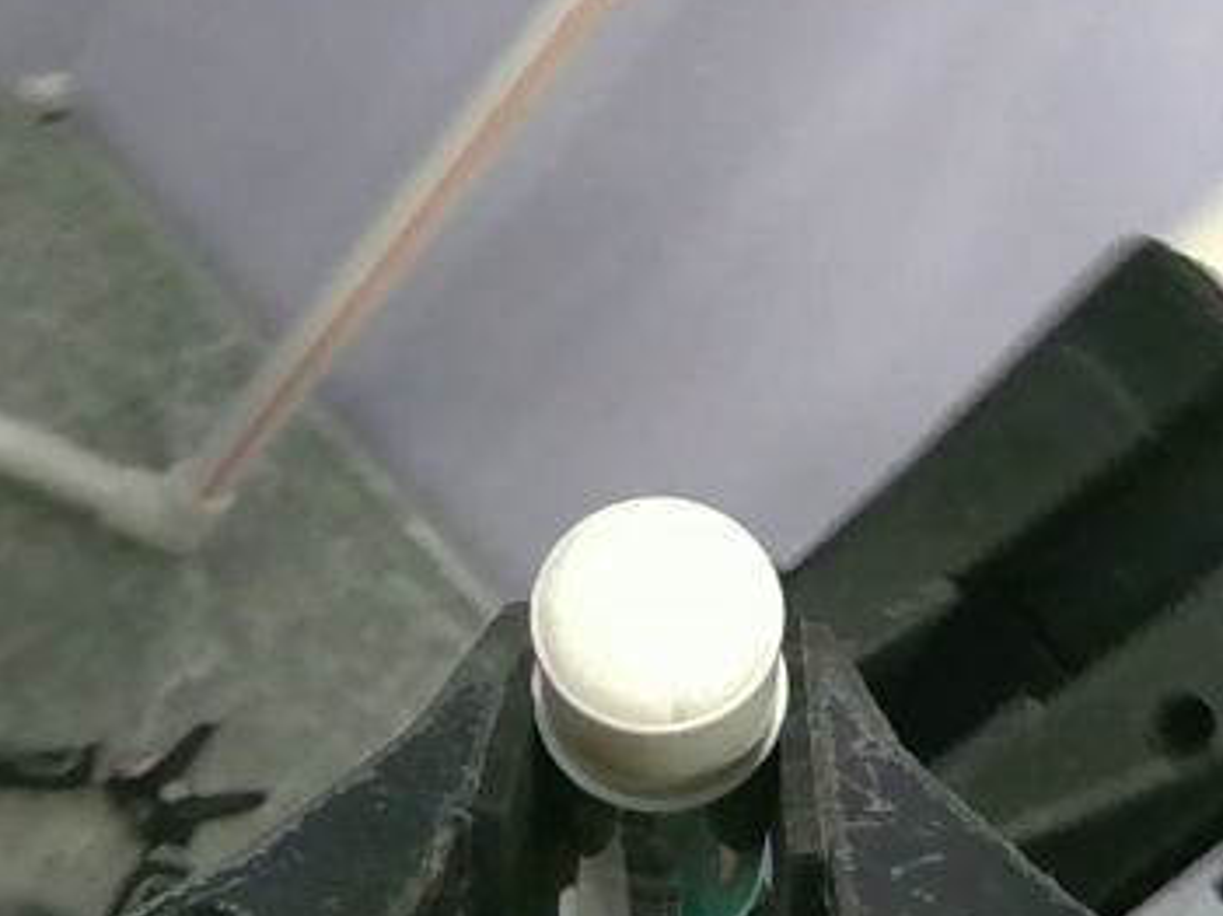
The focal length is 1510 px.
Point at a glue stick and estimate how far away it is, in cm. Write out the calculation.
Pixel: (662, 683)
Endpoints: (539, 735), (777, 735)
Apparent size = 777 − 539 = 238 px
Actual size ≈ 1.7 cm
Distance from the camera = focal length × actual size / apparent size = 1510 × 1.7 / 238 = 10.8 cm
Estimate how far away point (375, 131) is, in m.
0.92
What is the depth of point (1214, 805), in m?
0.19
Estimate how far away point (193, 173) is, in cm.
97.2
